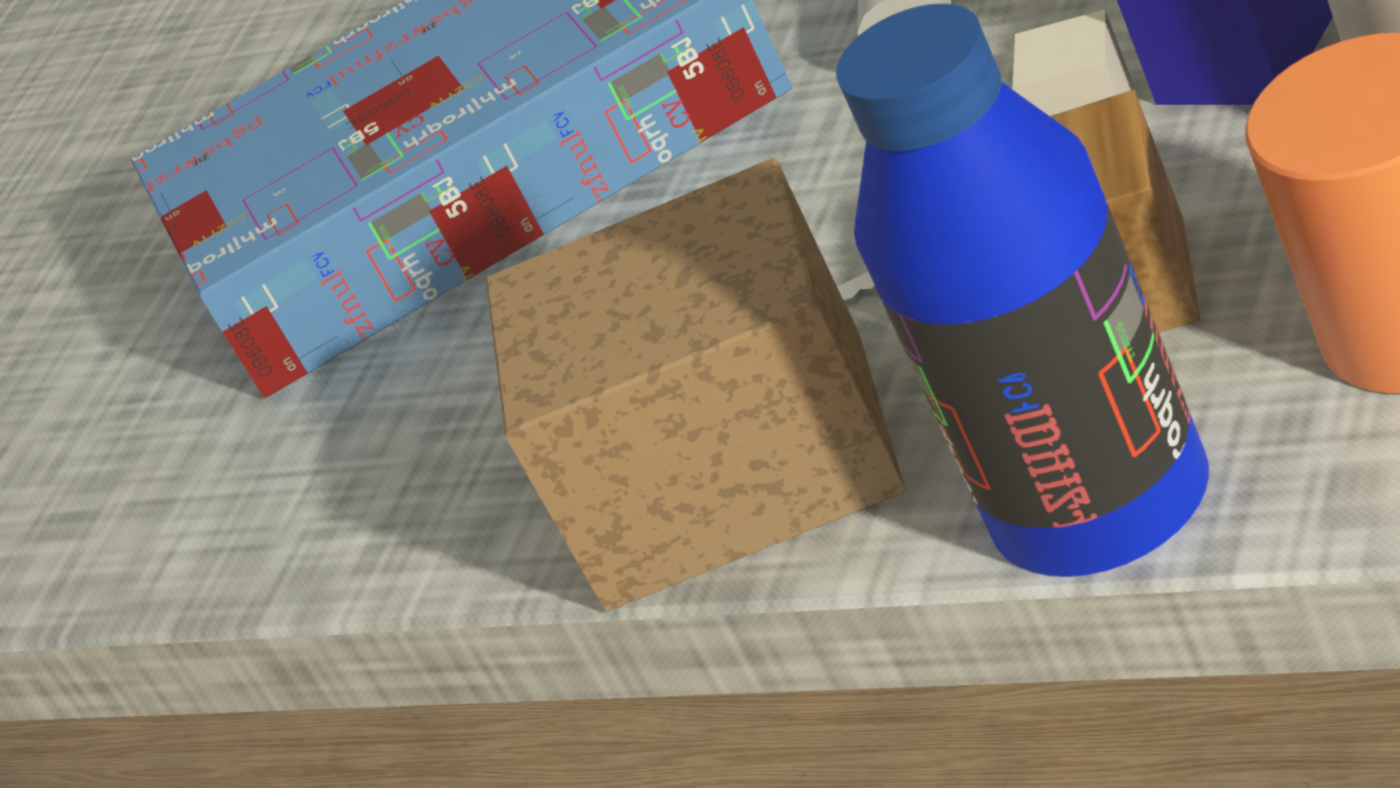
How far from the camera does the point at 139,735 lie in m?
2.040

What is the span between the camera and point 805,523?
2.331 feet

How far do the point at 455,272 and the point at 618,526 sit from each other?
0.529 ft

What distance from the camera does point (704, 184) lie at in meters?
0.838

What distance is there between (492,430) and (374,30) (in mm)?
157

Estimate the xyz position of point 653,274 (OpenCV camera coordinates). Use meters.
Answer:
(-0.011, -0.027, 0.709)

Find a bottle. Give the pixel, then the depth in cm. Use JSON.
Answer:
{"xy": [1016, 302], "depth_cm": 62.1}

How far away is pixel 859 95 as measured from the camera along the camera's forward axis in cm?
60.8

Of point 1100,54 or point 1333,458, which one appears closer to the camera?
point 1333,458

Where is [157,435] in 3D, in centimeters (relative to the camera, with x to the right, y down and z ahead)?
(-14.7, 1.1, 85.0)

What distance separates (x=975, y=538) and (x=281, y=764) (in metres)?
1.327

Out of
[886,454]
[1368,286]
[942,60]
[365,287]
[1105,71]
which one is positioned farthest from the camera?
[365,287]

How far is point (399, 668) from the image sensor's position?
29.83 inches

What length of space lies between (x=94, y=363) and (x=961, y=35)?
36.5 cm

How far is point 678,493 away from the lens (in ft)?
2.300

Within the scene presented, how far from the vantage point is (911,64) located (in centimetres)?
60.9

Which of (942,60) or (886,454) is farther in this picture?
(886,454)

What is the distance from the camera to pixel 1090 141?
28.08 inches
